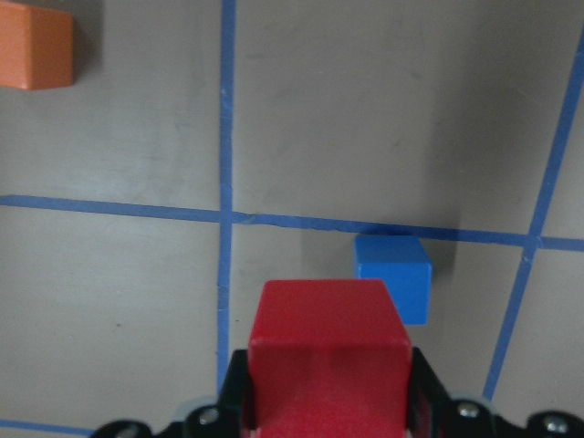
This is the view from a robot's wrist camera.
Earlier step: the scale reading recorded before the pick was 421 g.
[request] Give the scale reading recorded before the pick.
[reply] 421 g
[request] What distance is the red block seen at (328, 351) from the camera at?
[reply] I'd estimate 125 mm.
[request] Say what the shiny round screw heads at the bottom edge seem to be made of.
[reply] Metal
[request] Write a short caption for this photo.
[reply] Colored blocks on a surface with blue lines
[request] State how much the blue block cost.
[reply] The photo doesn't show what the blue block cost, so I can't tell.
[request] Judging from the image, how far is the red block seen at (328, 351) from the blue block seen at (394, 274)?
[reply] It's about 170 mm.
[request] Give the depth of the blue block seen at (394, 274) relative to the camera.
[reply] Close to 285 mm.
